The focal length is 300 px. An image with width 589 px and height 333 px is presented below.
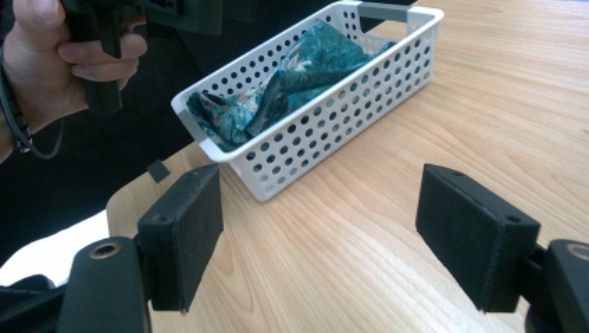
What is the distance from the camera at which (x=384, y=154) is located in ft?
0.940

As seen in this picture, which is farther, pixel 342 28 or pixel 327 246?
pixel 342 28

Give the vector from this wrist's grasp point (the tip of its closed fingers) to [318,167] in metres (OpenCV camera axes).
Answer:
(0.017, -0.008, 0.190)

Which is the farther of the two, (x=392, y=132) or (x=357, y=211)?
(x=392, y=132)

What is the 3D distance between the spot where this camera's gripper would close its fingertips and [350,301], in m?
0.127

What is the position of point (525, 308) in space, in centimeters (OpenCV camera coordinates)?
(13.3, 8.1, 17.1)

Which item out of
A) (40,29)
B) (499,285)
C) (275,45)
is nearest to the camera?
(499,285)

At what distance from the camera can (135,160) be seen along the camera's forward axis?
3.394 ft

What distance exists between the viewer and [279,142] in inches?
10.10

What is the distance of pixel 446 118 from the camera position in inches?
11.57

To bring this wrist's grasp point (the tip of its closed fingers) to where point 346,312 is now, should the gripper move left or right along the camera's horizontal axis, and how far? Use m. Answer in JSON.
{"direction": "right", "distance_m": 0.026}

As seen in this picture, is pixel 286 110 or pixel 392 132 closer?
pixel 286 110

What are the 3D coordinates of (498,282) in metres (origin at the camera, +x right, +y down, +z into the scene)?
(0.043, 0.024, 0.063)

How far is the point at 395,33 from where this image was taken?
0.446 m

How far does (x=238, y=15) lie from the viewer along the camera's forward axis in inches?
8.34

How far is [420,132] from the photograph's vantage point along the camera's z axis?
29.1cm

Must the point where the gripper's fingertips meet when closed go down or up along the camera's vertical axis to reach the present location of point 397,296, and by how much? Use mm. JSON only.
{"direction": "down", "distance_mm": 76}

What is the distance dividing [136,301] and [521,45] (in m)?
0.432

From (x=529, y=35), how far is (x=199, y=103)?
38.2cm

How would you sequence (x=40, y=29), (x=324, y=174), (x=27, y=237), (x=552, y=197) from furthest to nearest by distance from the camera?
1. (x=27, y=237)
2. (x=324, y=174)
3. (x=552, y=197)
4. (x=40, y=29)

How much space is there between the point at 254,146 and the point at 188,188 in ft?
0.522

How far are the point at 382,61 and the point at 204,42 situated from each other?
0.887 meters

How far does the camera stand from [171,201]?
0.079 m

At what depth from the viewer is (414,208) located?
0.777ft

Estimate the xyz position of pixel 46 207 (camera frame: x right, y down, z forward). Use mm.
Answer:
(-783, 128, 949)

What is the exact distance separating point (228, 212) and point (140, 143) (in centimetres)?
86.1

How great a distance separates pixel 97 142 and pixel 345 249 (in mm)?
972
